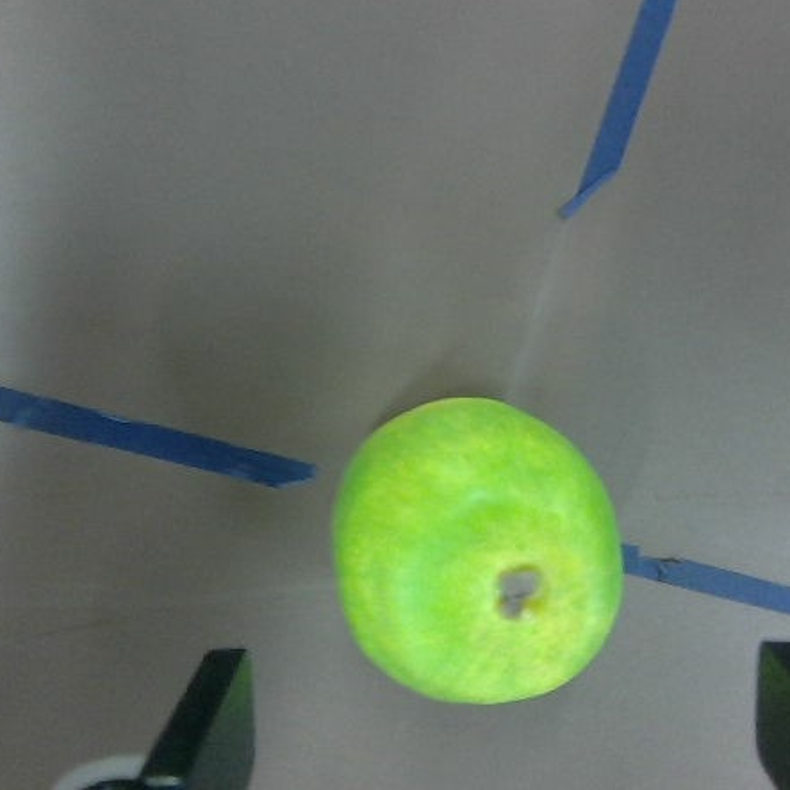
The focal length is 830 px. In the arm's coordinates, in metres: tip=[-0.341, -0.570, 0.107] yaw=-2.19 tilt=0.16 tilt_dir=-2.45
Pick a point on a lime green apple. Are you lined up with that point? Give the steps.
Lime green apple: at (478, 567)
Spot straight below the gripper: (460, 576)
Gap right in the picture ≈ 0.005 m
Gap up in the picture ≈ 0.002 m
Picture right, in the arm's axes = (cos(yaw), sin(yaw)) = (cos(-2.19), sin(-2.19)) = (-0.580, -0.814)
Picture up, in the arm's axes = (-sin(yaw), cos(yaw)) = (0.814, -0.580)
Move = gap right × picture right + gap up × picture up = 0.005 × (-0.580, -0.814) + 0.002 × (0.814, -0.580) = (-0.001, -0.005) m
Target = tip + move = (-0.341, -0.570) + (-0.001, -0.005) = (-0.342, -0.575) m
Length of the move = √((-0.001)² + (-0.005)²) = 0.005 m
Lined up (within 0.02 m)? 0.005 < 0.02, so yes
